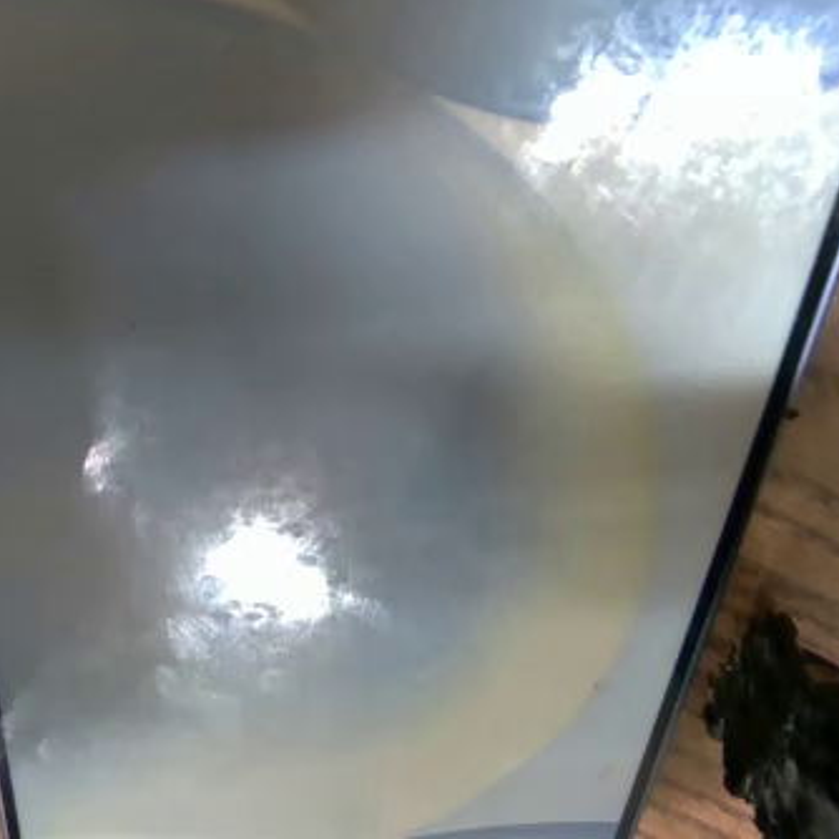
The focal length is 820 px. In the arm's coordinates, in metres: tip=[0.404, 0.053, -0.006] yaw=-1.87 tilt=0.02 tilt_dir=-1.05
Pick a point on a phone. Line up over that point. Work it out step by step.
Phone: at (383, 202)
Where the gripper would land: (351, 676)
Error right in the picture ≈ 0.003 m
Error up in the picture ≈ 0.056 m
Picture right, in the arm's axes = (cos(yaw), sin(yaw)) = (cos(-1.87), sin(-1.87)) = (-0.295, -0.956)
Picture up, in the arm's axes = (-sin(yaw), cos(yaw)) = (0.956, -0.295)
Move = error right · picture right + error up · picture up = 0.003 · (-0.295, -0.956) + 0.056 · (0.956, -0.295) = (0.053, -0.019) m
Goal = tip + move = (0.404, 0.053) + (0.053, -0.019) = (0.457, 0.034) m
Length of the move = √(0.053² + (-0.019)²) = 0.056 m
Already lined up (within 0.02 m)? 0.056 ≥ 0.02, so no
